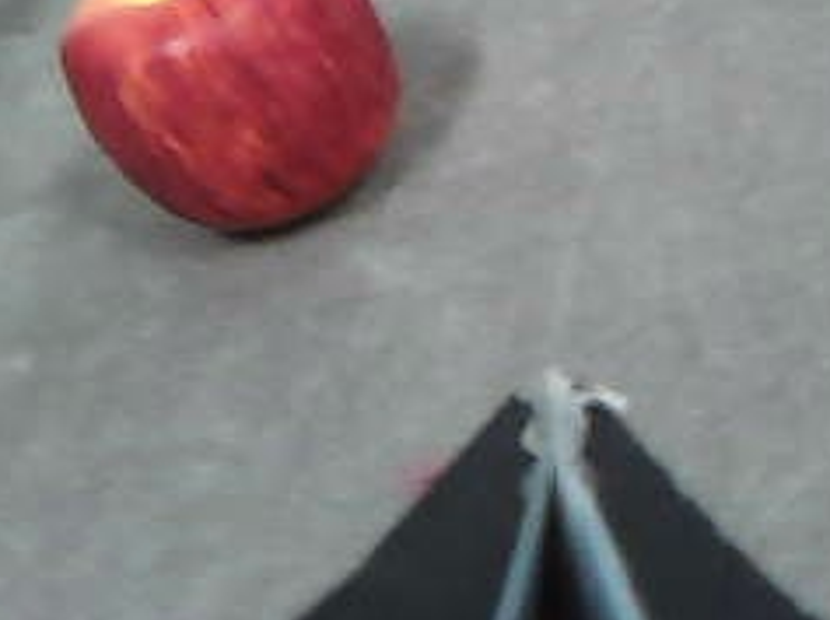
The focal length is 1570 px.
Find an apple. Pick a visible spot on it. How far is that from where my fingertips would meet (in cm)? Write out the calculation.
Where the fingertips would meet: at (569, 429), depth ≈ 13.4 cm
Apple: at (229, 61), depth ≈ 34.0 cm
Forward = object depth − fingertip depth = 34.0 − 13.4 = 20.6 cm
Right of the fingertips ≈ -7.4 cm
Down from the fingertips ≈ -4.0 cm
Straight-line distance = √(forward² + right² + down²) = √(20.6² + (-7.4)² + (-4.0)²) = 22.3 cm
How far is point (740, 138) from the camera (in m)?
0.354
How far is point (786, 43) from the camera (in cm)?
37.9
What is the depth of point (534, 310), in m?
0.327
